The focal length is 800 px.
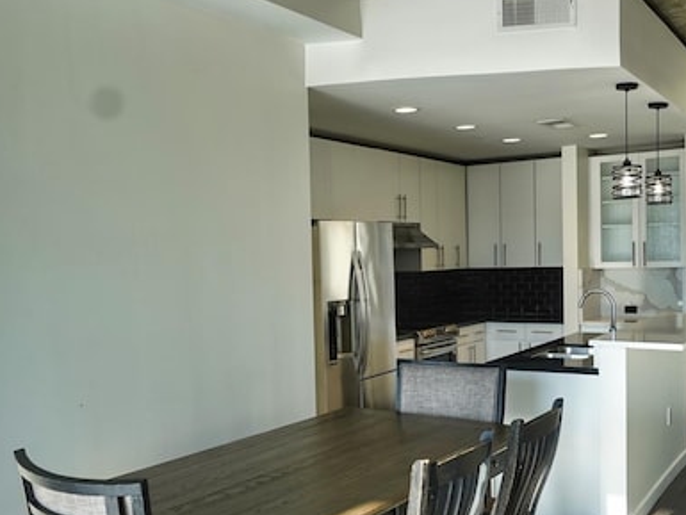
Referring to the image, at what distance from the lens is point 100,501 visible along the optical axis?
5.68 feet

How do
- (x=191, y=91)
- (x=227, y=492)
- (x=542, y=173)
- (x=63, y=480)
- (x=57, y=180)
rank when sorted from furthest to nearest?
(x=542, y=173) → (x=191, y=91) → (x=57, y=180) → (x=227, y=492) → (x=63, y=480)

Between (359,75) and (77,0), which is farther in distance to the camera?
(359,75)

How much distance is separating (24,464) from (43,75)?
147cm

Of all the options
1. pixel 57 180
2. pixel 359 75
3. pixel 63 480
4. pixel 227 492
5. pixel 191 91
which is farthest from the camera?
pixel 359 75

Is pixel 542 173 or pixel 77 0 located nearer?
pixel 77 0

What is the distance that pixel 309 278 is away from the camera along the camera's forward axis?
413 centimetres

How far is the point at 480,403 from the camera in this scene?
3334mm

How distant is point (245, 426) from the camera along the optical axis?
144 inches

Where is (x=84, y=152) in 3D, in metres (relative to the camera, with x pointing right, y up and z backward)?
(-0.95, 0.38, -2.94)

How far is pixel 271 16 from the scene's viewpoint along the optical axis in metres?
3.70

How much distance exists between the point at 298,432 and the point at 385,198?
3.29 m

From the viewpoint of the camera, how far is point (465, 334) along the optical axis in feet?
22.8

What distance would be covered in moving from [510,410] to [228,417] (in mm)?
1588

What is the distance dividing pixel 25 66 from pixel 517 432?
2.03 m

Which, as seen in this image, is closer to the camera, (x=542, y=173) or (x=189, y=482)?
(x=189, y=482)

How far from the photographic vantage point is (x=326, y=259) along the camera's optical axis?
467 centimetres

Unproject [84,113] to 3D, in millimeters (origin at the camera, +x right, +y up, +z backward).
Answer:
(-948, 527, -2947)

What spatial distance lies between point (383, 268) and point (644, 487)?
2.01 meters

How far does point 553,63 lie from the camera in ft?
12.5

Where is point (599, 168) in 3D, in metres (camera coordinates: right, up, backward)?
(2.14, 0.74, -6.75)

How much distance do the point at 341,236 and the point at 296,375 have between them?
3.60ft

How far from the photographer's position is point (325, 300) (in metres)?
4.65
